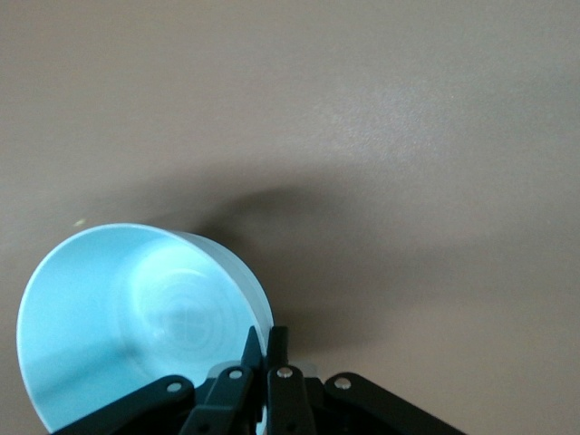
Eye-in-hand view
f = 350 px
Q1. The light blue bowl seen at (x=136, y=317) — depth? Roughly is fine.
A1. 179 millimetres

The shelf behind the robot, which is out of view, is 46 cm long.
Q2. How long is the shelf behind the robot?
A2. The shelf behind the robot is 46 cm long.

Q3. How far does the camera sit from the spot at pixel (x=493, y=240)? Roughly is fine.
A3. 201 millimetres

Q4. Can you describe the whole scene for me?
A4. A light blue, round, open container lies tilted on a plain greyish-beige surface, with its opening facing the camera. Black gripper parts with visible screws reach in from the bottom edge, next to the container's rim. A soft dark shadow falls across the surface, and the rest of it is mostly bare.

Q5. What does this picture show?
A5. It shows a black gripper at the rim of a light blue cup-like container on a plain greyish-beige surface.

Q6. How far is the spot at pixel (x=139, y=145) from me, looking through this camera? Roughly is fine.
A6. 205 millimetres

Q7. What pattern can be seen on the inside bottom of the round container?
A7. It has faint concentric rings.

